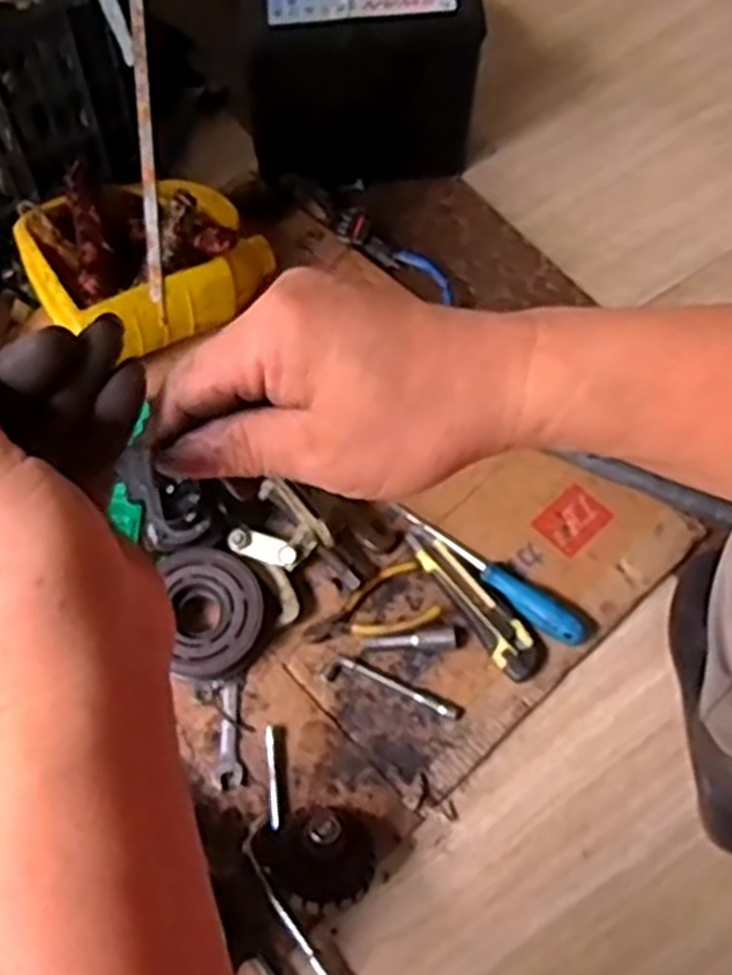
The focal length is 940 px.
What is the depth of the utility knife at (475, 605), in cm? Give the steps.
Opposite edges: (406, 538), (538, 670)
Real span across the line of sight ≈ 16.2 cm
Span in the image = √((538 - 406)² + (670 - 538)²) = 187 px
Distance = focal length · real span / span in the image = 940 · 16.2 / 187 = 81.4 cm
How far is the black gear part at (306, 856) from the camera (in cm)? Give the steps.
Opposite edges: (250, 851), (376, 851)
Real span across the line of sight ≈ 9.4 cm
Span in the image = 376 - 250 = 126 px
Distance = focal length · real span / span in the image = 940 · 9.4 / 126 = 70.1 cm
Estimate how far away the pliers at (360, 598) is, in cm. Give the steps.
Opposite edges: (305, 635), (442, 609)
Real span across the line of sight ≈ 12.0 cm
Span in the image = √((442 - 305)² + (635 - 609)²) = 139 px
Distance = focal length · real span / span in the image = 940 · 12.0 / 139 = 81.2 cm
